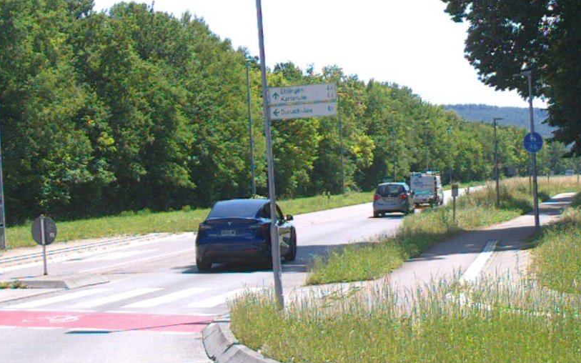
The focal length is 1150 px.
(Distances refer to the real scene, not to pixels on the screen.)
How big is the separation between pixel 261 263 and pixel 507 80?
12.7m

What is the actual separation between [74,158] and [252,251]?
4064cm

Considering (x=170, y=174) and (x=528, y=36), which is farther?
(x=170, y=174)

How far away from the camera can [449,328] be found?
28.8ft

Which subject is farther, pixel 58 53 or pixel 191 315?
pixel 58 53

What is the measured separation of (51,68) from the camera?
65275 mm

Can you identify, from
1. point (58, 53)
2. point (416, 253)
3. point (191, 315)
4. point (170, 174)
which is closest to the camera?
point (191, 315)

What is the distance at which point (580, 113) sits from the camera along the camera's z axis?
38.2 metres

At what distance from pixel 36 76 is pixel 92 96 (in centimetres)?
952

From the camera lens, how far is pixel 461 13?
37.5 m

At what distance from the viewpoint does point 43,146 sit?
64.3 m

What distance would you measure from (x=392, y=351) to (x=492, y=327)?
813mm

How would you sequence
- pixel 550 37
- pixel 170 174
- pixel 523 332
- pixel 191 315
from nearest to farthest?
1. pixel 523 332
2. pixel 191 315
3. pixel 550 37
4. pixel 170 174

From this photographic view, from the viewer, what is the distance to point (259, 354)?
1060 cm

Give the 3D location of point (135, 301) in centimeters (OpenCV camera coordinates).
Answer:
(-255, 190, 1923)

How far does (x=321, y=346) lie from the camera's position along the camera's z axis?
32.6 feet

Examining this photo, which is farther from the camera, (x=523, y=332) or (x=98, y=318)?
(x=98, y=318)

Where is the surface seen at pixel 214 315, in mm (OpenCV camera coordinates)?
(-1087, 1818, 16539)

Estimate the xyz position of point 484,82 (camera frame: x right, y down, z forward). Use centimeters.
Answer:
(640, -311, 3790)

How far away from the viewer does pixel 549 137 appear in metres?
40.0

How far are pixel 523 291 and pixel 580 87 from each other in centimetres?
2978

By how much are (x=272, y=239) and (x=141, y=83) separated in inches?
2140

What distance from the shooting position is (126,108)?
74106mm
